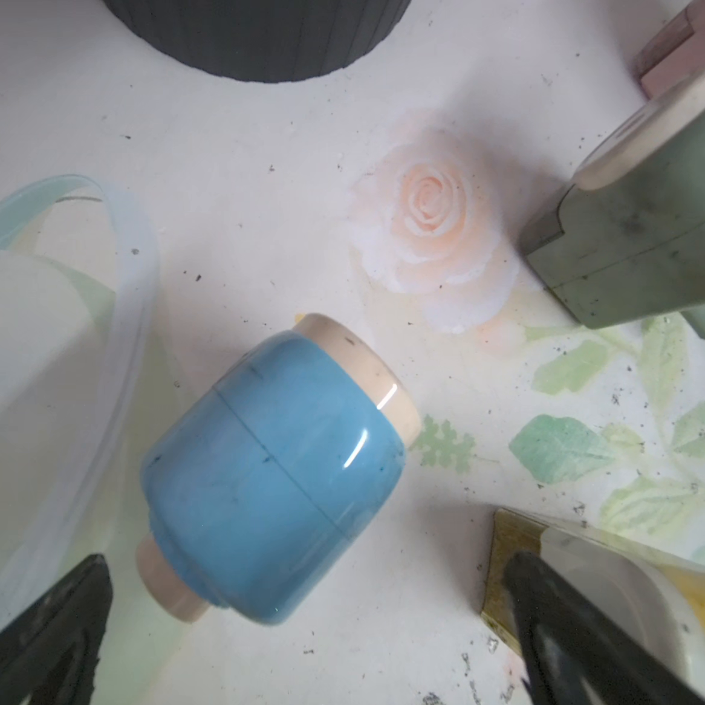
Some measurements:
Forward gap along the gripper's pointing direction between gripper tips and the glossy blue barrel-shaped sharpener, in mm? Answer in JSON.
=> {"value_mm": 12}
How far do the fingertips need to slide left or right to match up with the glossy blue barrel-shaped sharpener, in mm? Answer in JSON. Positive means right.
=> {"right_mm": -10}
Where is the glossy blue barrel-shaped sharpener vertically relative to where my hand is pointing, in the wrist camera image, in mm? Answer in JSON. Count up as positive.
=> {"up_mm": 21}
